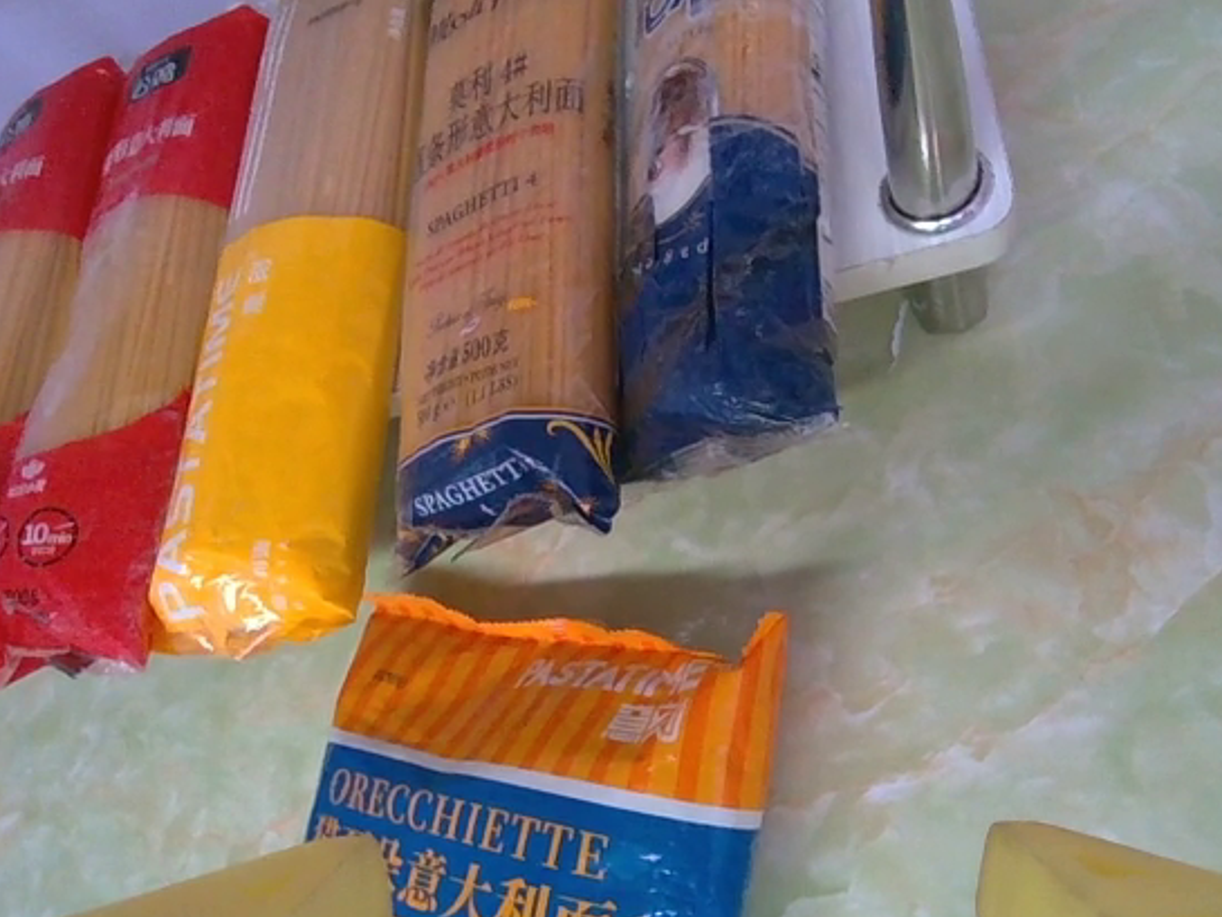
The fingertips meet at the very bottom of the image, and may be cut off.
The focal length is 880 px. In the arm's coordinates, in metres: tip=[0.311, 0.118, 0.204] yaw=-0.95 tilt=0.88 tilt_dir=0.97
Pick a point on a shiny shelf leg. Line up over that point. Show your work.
Shiny shelf leg: at (927, 102)
Spot straight below the gripper: (932, 867)
Error right in the image ≈ 0.036 m
Error up in the image ≈ 0.170 m
Image right, in the arm's axes = (cos(yaw), sin(yaw)) = (cos(-0.95), sin(-0.95)) = (0.582, -0.813)
Image up, in the arm's axes = (-sin(yaw), cos(yaw)) = (0.813, 0.582)
Move = error right × image right + error up × image up = 0.036 × (0.582, -0.813) + 0.170 × (0.813, 0.582) = (0.159, 0.070) m
Goal = tip + move = (0.311, 0.118) + (0.159, 0.070) = (0.470, 0.188) m
Length of the move = √(0.159² + 0.070²) = 0.174 m
Lined up before the move (within 0.02 m)? 0.174 ≥ 0.02, so no
